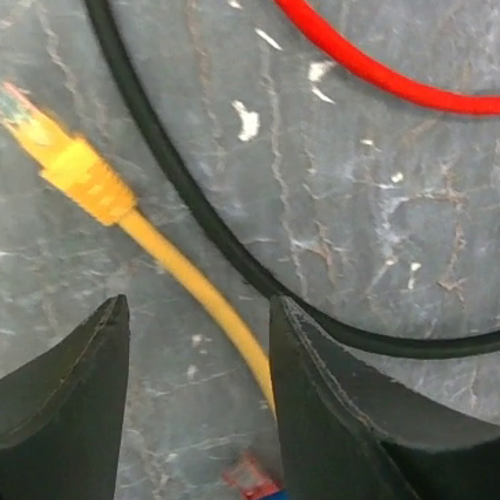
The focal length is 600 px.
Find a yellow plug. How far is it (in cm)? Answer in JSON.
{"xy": [76, 169], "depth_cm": 14.3}
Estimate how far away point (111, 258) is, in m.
0.16
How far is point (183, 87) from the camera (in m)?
0.16
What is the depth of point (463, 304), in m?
0.20
